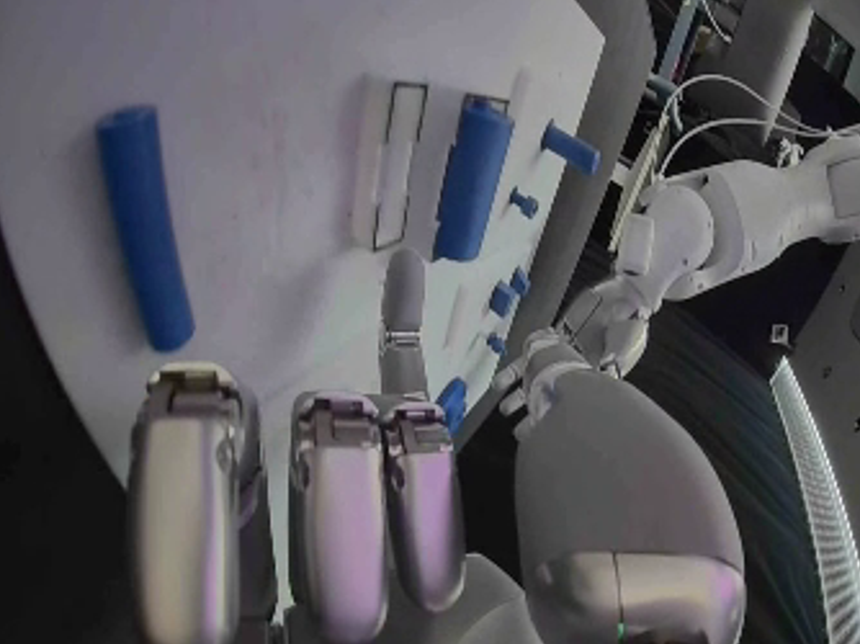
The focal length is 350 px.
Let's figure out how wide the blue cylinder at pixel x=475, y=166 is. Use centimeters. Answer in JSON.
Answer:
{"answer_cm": 2.3}
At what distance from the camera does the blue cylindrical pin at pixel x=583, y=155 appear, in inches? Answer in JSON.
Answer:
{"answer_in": 8.7}
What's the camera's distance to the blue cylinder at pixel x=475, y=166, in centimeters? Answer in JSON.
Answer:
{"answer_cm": 14.1}
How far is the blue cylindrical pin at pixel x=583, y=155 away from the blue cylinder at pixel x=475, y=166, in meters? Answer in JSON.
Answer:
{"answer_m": 0.123}
